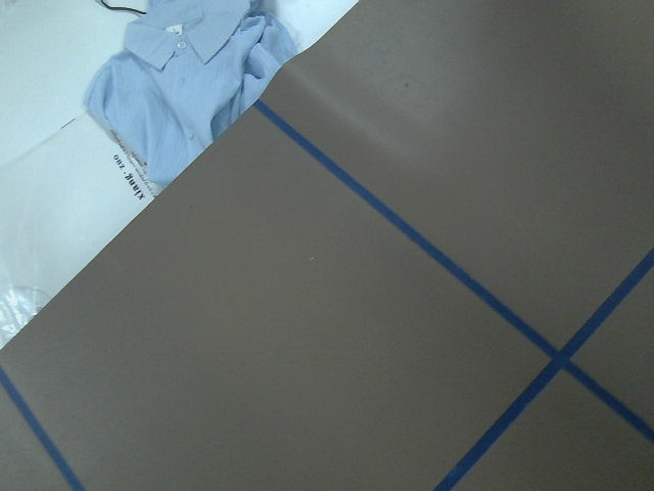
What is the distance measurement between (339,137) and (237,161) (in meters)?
0.110

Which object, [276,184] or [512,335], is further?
[276,184]

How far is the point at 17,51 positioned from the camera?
28.28 inches

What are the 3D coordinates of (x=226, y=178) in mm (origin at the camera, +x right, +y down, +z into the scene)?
(-106, -73, 498)

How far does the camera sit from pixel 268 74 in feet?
1.963

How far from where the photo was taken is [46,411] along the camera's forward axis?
18.39 inches

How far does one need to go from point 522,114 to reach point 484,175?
0.074 metres

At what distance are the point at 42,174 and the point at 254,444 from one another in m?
0.488

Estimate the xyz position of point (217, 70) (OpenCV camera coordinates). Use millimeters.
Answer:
(-142, -230, 613)

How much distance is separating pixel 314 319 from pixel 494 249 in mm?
178

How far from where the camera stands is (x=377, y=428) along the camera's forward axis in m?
0.414

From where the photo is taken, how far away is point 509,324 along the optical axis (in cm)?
41.7

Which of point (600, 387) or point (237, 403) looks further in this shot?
point (237, 403)

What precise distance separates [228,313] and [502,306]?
10.03 inches

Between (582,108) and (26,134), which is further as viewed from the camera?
(26,134)

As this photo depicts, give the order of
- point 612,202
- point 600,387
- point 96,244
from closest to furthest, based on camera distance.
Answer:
point 600,387, point 612,202, point 96,244

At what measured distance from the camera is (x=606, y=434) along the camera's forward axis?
0.384 m

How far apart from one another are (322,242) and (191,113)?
0.899 feet

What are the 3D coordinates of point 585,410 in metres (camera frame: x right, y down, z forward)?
(0.213, 0.134, 0.391)

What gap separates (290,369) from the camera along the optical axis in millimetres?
439

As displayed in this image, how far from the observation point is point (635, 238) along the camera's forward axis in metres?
0.418

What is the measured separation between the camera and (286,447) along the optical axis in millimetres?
423

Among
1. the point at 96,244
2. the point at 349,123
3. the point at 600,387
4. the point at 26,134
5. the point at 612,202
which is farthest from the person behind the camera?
the point at 26,134
